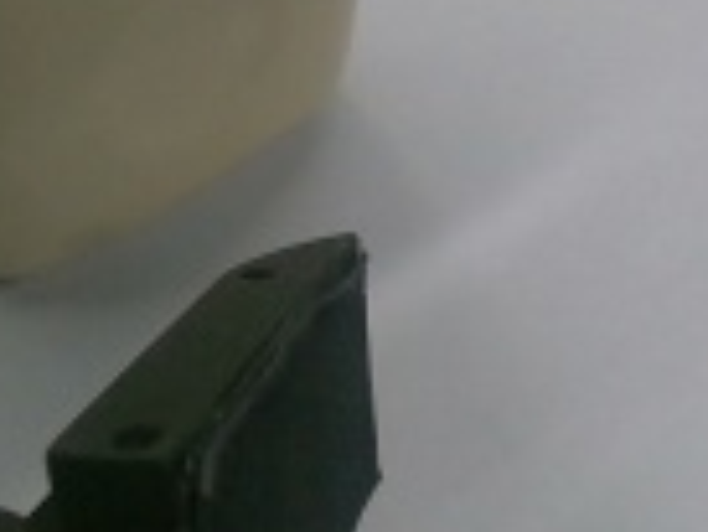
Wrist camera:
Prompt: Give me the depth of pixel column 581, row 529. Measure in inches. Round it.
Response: about 7 inches

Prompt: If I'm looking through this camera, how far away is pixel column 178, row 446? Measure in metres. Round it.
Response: about 0.07 metres

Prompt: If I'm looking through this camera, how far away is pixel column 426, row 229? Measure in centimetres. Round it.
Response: about 21 centimetres

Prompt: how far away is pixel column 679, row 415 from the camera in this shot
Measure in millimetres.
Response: about 190 millimetres

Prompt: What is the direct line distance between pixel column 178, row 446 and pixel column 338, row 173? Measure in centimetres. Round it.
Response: about 14 centimetres

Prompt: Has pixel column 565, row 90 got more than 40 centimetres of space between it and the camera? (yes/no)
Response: no

